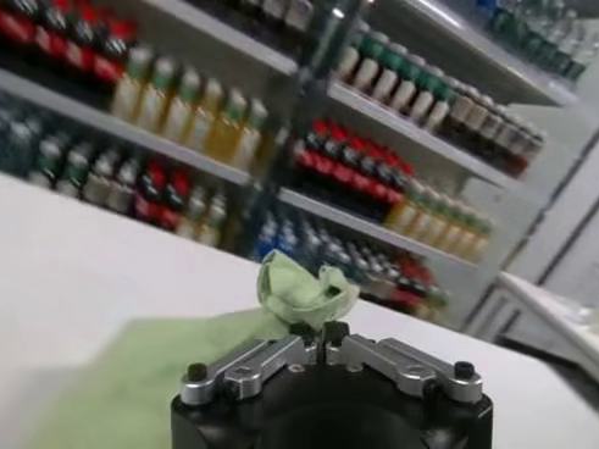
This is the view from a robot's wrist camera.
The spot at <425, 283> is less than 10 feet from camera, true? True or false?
True

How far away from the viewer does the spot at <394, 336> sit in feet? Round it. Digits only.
2

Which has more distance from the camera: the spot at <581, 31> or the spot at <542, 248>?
spot at <542, 248>

